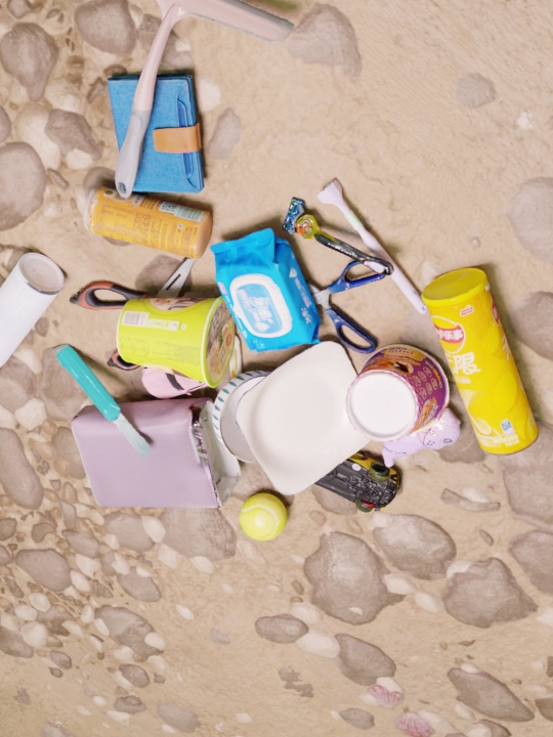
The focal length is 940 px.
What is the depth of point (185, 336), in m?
1.09
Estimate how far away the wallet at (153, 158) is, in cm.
106.3
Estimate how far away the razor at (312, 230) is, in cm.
104.9
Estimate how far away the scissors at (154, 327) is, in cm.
120.8
